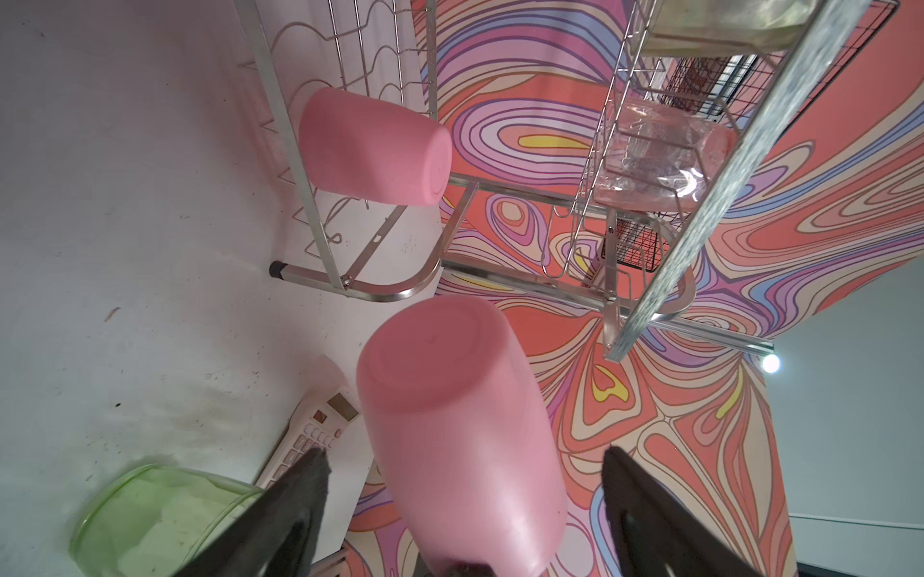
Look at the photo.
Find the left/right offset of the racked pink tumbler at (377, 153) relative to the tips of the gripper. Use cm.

6.2 to the left

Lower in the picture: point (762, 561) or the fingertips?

point (762, 561)

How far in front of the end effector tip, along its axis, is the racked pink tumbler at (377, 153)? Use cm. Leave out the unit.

19.4

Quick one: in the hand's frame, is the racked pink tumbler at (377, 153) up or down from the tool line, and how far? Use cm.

6.2 up

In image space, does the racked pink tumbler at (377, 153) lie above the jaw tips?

yes

